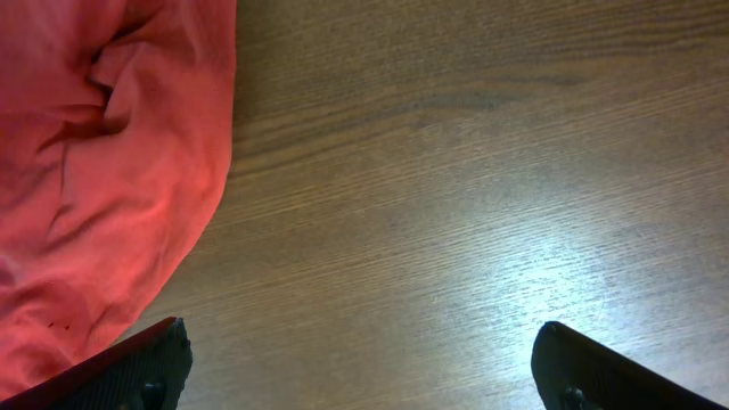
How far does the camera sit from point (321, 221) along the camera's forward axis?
0.231 meters

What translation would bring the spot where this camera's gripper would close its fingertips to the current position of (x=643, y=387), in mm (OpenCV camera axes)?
(47, -4, -34)

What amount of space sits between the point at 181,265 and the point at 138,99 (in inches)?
4.03

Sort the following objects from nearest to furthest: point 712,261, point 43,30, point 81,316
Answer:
point 43,30, point 81,316, point 712,261

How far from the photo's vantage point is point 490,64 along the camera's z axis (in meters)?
0.217

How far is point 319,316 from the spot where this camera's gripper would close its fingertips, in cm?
15.7

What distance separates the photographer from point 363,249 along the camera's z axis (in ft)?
0.775

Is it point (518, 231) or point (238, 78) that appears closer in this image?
point (238, 78)

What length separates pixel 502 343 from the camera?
0.254 metres

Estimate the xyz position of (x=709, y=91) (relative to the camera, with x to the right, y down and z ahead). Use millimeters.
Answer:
(214, -69, 226)

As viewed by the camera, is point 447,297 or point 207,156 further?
point 447,297

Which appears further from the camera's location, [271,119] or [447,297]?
[447,297]

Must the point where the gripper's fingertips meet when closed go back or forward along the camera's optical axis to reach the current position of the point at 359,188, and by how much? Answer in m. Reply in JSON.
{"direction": "forward", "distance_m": 0.134}

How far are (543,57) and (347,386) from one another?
9.72 inches

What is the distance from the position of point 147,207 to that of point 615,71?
0.289 metres

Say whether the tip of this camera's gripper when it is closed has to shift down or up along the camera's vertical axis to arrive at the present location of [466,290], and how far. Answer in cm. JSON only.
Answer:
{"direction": "down", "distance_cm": 2.3}

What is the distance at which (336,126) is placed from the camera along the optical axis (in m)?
0.221

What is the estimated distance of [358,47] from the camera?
21.3 cm

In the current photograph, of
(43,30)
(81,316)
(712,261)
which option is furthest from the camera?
(712,261)

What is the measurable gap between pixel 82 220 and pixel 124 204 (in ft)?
0.091

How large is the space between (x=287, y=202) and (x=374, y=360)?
0.123 metres

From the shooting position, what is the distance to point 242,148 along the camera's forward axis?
8.69 inches

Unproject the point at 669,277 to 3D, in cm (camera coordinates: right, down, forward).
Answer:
(21.0, 5.0, 25.0)

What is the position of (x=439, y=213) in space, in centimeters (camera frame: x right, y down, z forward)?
(4.9, 0.6, 23.4)

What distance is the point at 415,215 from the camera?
233mm

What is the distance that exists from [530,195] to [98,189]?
258 mm

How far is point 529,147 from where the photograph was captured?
0.228 meters
